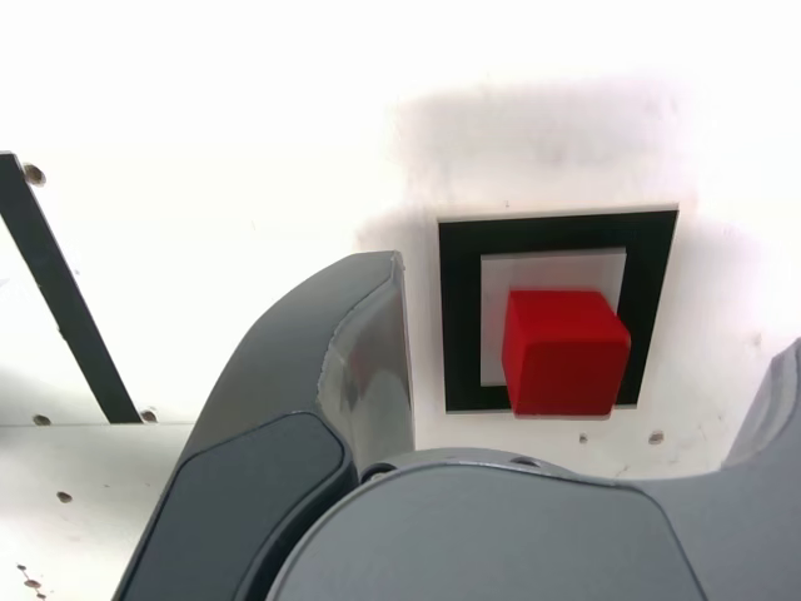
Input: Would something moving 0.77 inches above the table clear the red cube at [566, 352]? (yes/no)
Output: no
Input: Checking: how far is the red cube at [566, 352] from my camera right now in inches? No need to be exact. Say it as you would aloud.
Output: seven inches
